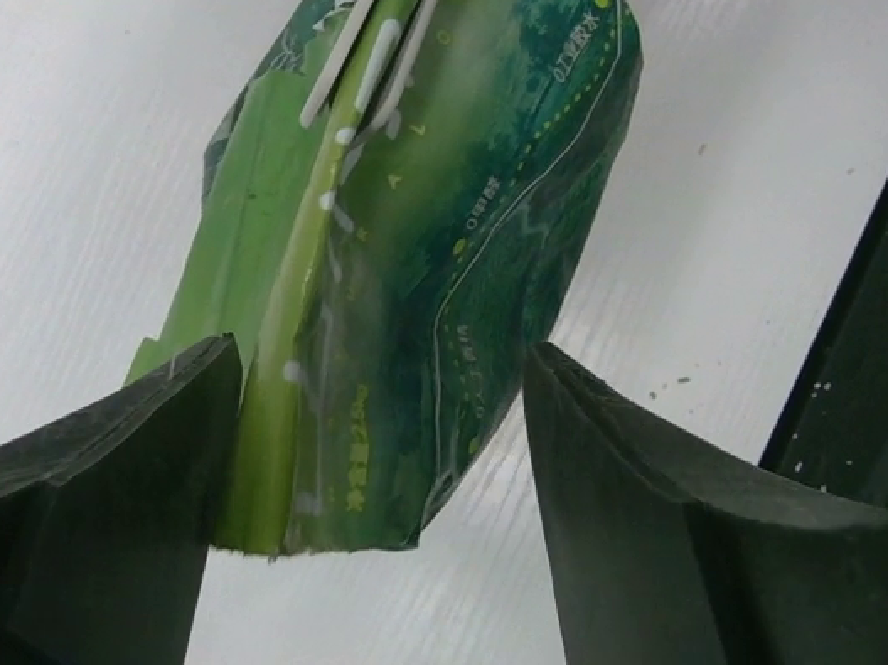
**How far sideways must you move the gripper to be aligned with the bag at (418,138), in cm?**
right 0.7

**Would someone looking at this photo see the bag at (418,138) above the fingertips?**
yes

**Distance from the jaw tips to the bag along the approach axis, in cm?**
4.1

